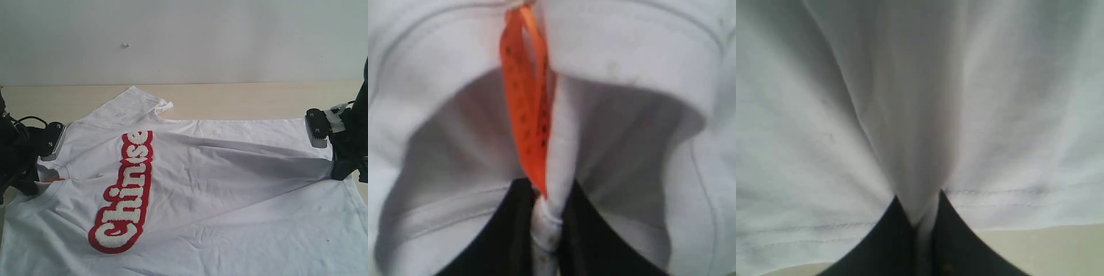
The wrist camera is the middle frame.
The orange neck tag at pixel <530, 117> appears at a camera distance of 10.0 cm.
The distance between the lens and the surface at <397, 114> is 10.8 cm.
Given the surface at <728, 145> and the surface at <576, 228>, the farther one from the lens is the surface at <728, 145>.
